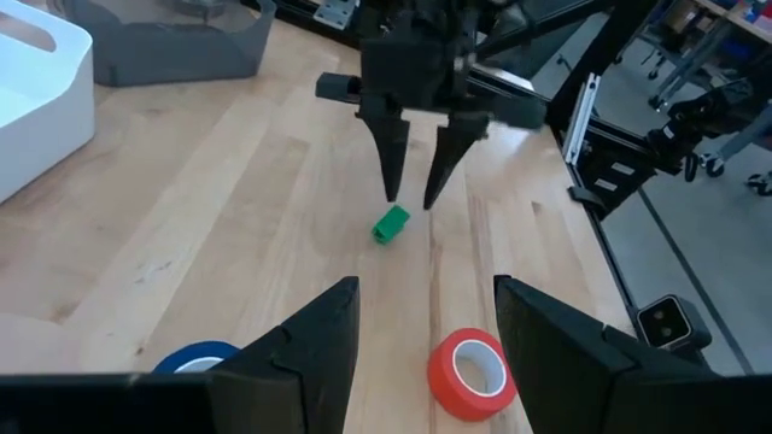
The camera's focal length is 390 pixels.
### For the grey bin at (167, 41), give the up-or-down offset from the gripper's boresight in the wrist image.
0.090 meters up.

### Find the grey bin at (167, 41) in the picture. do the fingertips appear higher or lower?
Lower.

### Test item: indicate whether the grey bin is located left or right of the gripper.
Left.

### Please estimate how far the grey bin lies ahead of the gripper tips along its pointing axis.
0.309 meters.

